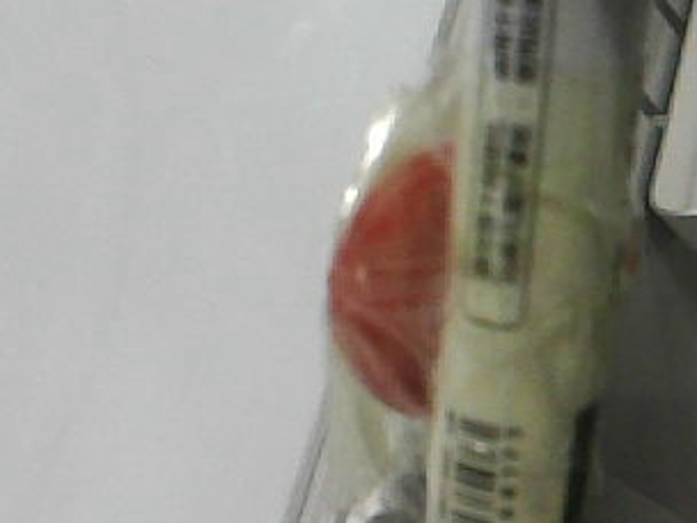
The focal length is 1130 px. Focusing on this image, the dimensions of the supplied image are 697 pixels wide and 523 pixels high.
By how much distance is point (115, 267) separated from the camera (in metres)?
0.219

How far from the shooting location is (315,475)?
0.207m

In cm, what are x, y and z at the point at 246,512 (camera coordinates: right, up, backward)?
(-1.8, -4.5, -20.5)

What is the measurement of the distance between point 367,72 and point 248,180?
0.115ft

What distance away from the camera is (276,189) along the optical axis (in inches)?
8.94

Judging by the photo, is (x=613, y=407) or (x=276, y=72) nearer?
(x=276, y=72)

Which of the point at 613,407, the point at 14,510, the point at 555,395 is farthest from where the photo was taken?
the point at 613,407

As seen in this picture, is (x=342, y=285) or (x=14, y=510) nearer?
(x=342, y=285)

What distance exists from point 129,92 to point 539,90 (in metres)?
0.162

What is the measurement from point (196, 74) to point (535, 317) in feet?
0.529

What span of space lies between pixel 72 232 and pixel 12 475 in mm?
46

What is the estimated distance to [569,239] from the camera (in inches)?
3.30

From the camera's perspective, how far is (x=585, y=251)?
0.084 meters

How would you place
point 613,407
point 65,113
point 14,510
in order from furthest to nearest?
point 613,407
point 65,113
point 14,510

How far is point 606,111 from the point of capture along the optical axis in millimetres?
82

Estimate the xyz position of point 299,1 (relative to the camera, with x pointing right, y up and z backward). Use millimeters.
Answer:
(-10, 55, -243)

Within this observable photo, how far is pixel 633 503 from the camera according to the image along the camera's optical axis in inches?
13.13

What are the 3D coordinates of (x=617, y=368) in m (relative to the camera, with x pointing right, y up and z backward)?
(0.084, -0.033, -0.347)

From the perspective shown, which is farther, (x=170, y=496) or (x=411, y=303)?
(x=170, y=496)

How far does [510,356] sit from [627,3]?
28 millimetres

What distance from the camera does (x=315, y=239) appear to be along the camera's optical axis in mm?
224

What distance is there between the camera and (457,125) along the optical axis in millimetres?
88
